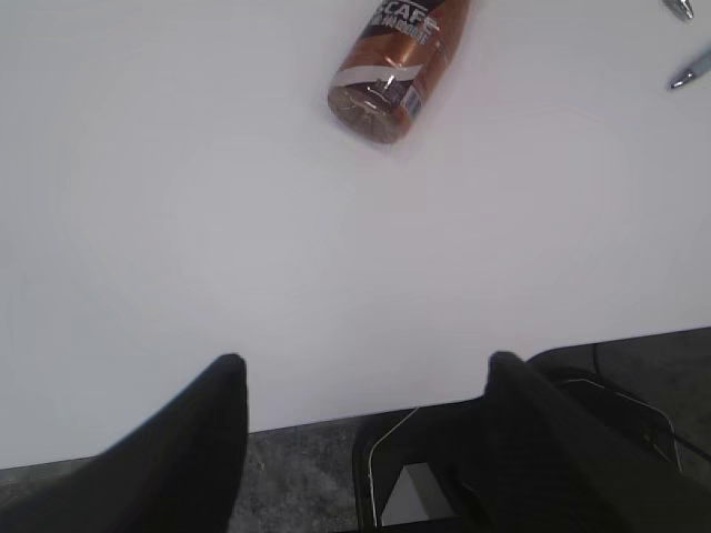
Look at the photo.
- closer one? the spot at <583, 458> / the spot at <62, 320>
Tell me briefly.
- The nearer one is the spot at <583, 458>.
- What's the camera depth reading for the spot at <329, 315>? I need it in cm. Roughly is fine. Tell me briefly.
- Approximately 36cm.
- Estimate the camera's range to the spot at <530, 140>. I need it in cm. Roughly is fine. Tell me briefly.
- About 38cm from the camera.
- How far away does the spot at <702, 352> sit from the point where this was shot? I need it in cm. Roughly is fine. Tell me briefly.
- Roughly 110cm.
